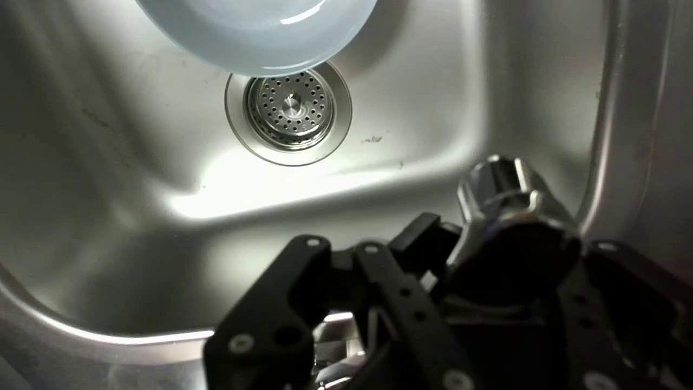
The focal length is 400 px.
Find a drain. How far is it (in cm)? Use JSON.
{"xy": [344, 109], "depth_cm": 39.7}
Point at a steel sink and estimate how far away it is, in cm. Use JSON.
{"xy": [422, 92], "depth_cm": 38.9}
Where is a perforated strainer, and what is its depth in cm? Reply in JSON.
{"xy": [292, 105], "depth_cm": 39.6}
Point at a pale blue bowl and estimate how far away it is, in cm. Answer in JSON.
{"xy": [260, 49], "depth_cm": 34.4}
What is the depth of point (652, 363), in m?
0.10
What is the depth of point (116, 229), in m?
0.38
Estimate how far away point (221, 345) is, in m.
0.09
